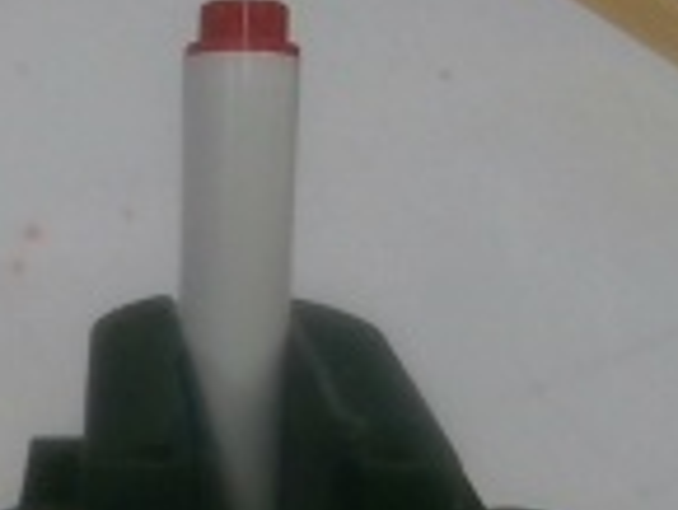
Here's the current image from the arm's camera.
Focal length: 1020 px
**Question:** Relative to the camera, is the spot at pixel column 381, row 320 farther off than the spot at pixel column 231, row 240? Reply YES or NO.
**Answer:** YES.

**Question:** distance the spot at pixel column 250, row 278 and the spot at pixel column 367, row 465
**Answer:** Around 1 in, point to point.

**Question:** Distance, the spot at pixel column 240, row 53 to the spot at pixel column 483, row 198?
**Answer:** Estimated: 8 in.

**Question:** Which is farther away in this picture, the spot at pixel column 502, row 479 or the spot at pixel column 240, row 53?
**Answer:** The spot at pixel column 502, row 479.

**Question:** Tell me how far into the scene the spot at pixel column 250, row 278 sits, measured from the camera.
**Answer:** I'd say 4 in.

